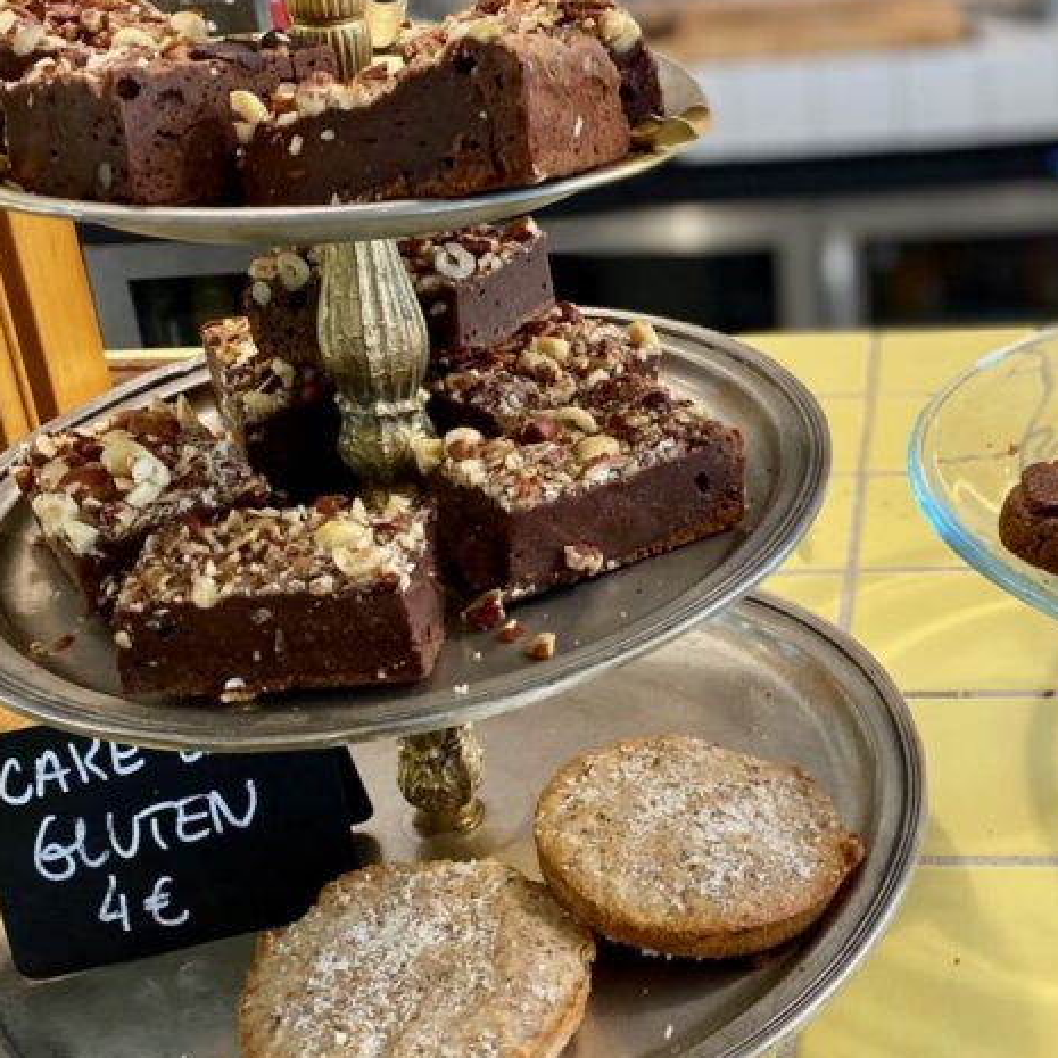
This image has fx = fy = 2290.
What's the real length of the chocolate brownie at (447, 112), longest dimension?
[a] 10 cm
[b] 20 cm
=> a
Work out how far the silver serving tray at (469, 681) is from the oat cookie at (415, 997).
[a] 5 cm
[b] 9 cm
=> b
